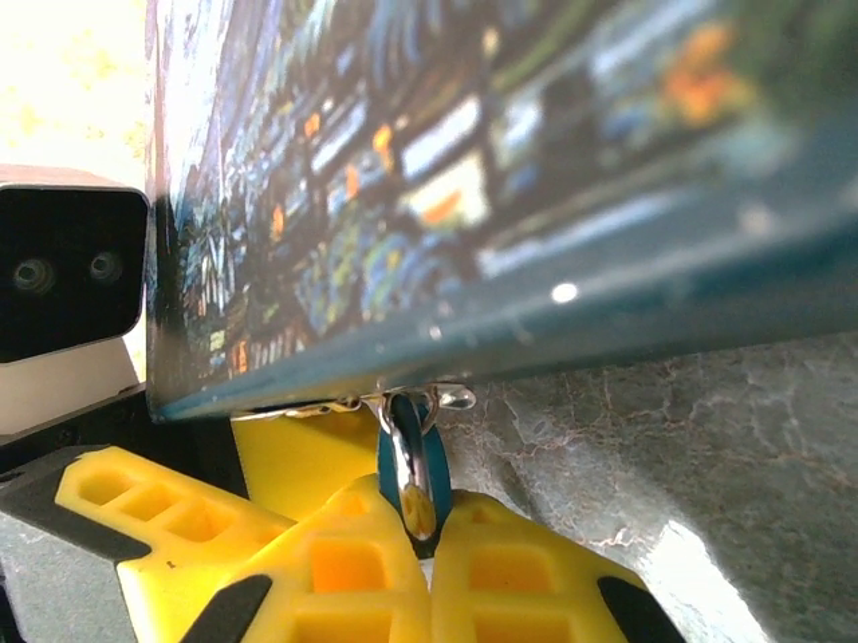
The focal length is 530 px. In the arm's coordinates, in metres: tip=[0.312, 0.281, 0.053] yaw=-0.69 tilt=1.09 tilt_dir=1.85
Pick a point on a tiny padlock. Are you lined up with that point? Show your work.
Tiny padlock: pixel (406, 476)
Going straight down, the gripper lands at: (577, 486)
Error right in the image ≈ 0.009 m, after correcting for the viewing angle (in raw pixels, the point is left of the landing spot)
Error up in the image ≈ 0.010 m
Image right, in the arm's axes = (cos(yaw), sin(yaw)) = (cos(-0.69), sin(-0.69)) = (0.771, -0.637)
Image up, in the arm's axes = (-sin(yaw), cos(yaw)) = (0.637, 0.771)
Move = error right × image right + error up × image up = 0.009 × (0.771, -0.637) + 0.010 × (0.637, 0.771) = (0.013, 0.002) m
Goal = tip + move = (0.312, 0.281) + (0.013, 0.002) = (0.325, 0.283) m
Length of the move = √(0.013² + 0.002²) = 0.013 m
Lined up (within 0.02 m)? 0.013 < 0.02, so yes
